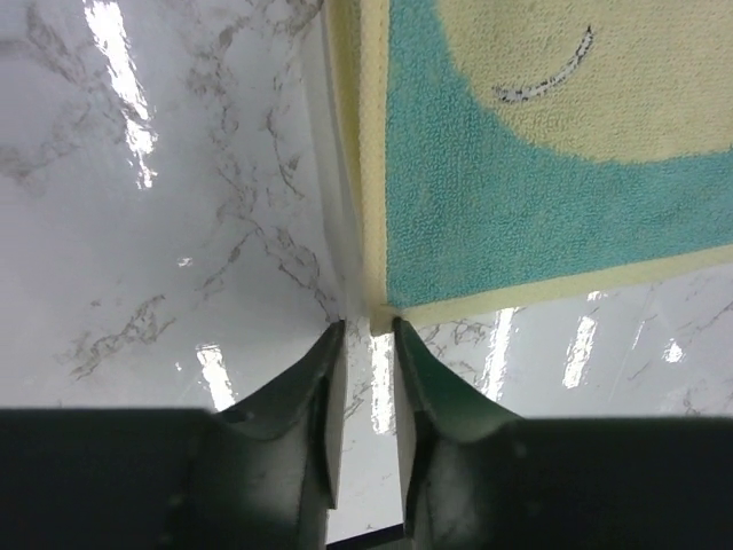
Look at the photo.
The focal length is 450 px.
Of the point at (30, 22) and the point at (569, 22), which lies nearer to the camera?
The point at (30, 22)
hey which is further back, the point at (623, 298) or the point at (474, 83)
The point at (623, 298)
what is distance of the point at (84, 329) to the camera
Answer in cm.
Approx. 13.0 cm
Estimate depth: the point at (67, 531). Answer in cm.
Approx. 2.9 cm
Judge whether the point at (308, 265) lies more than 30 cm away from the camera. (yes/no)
No
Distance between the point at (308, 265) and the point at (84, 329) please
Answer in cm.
Approx. 6.8 cm
